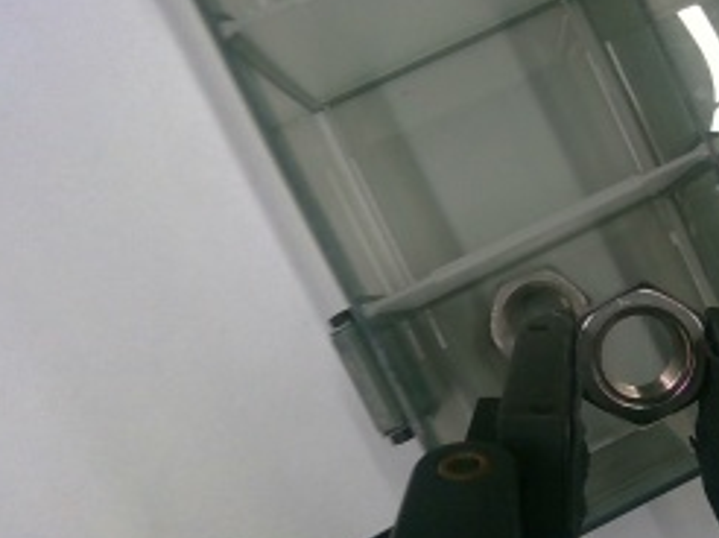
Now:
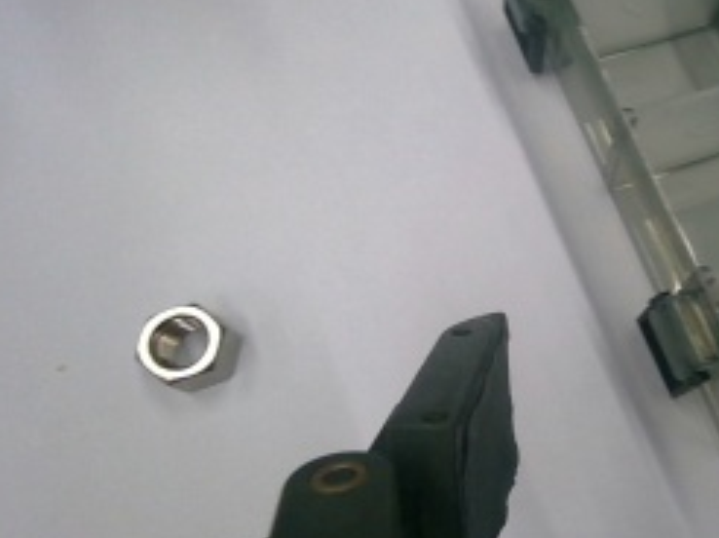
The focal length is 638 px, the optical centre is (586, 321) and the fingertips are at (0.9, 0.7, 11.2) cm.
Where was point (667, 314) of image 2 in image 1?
[355, 342]
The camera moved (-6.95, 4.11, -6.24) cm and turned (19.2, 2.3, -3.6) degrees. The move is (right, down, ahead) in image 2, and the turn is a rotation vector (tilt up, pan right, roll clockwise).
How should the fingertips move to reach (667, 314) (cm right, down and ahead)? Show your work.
Same point in image 1: (355, 342)
Lens distortion: small
Corrected for the turn = (355, 342) rotated by (-19.2, -2.3, 3.6) degrees = (301, 552)
Shift in x = 301 - 667 = -366 px
Pixels from centre = 301 - 586 = -285 px
Depth = (focal length × move right - pixels from centre × move ahead) / shift = (638 × (-6.95) - (-285) × (-6.24)) / (-366) = (-4434.1 - 1778.4) / (-366) = -6212.5 / (-366) = 17.0 cm
Right of the camera = (x - centre x) × depth / focal length = (667 - 586) × 17.0 / 638 = 2.2 cm
Down from the camera = (y - centre y) × depth / focal length = (314 - 321) × 17.0 / 638 = -0.2 cm
From the fingertips = (right, down, depth) - fingertips = (2.2, -0.2, 17.0) - (0.9, 0.7, 11.2) = (1.3, -0.9, 5.8) cm
Is that point where the fingertips would close? no
